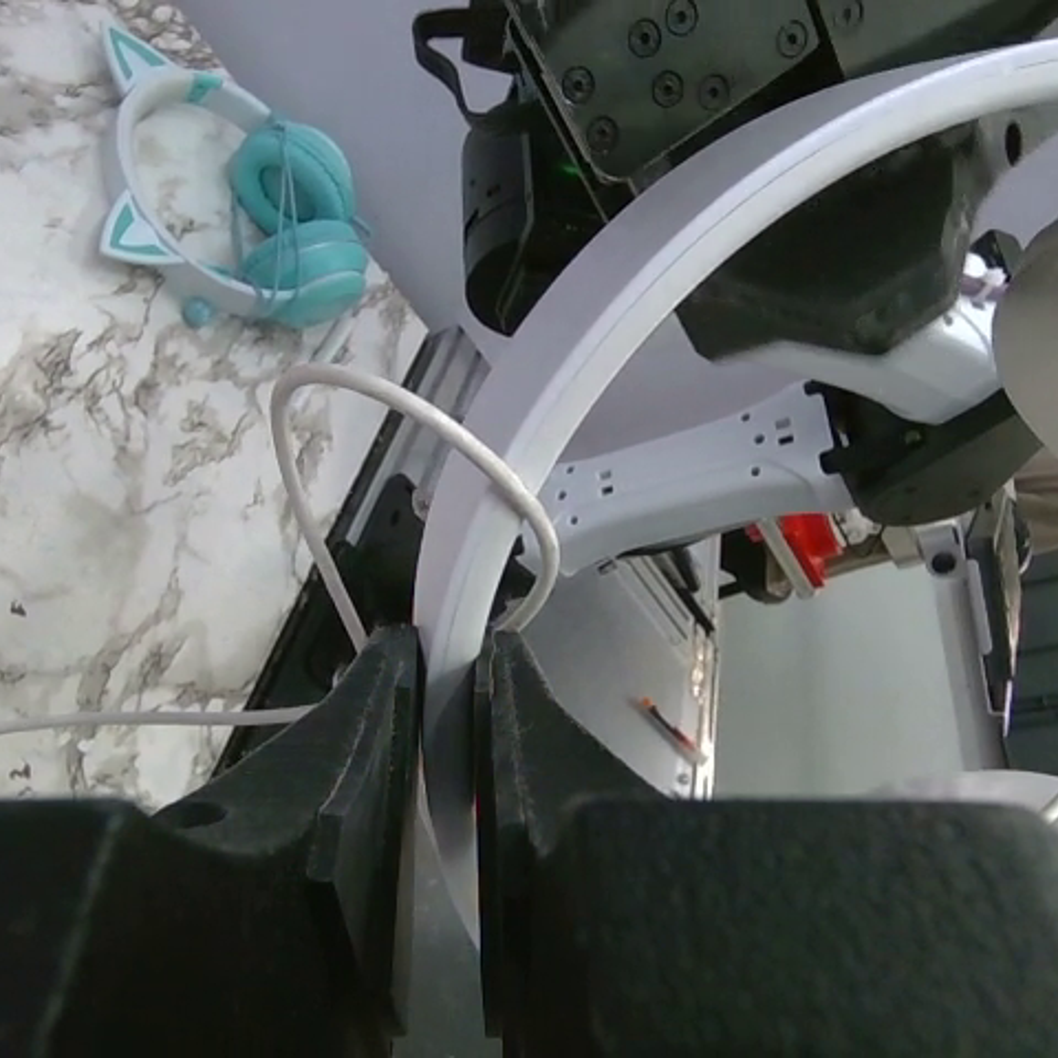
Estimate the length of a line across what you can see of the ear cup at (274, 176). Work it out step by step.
Physical size ≈ 8.5 cm
Endpoints: (233, 184), (348, 164)
Size in the image = √((348 - 233)² + (184 - 164)²) = 117 px
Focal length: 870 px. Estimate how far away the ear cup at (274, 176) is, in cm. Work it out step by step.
Distance from the camera = focal length × physical size / size in the image = 870 × 8.5 / 117 = 63.2 cm
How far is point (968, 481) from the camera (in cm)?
41.8
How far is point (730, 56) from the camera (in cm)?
16.1
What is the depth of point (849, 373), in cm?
38.0
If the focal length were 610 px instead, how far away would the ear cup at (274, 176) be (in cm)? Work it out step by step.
Distance from the camera = focal length × physical size / size in the image = 610 × 8.5 / 117 = 44.3 cm
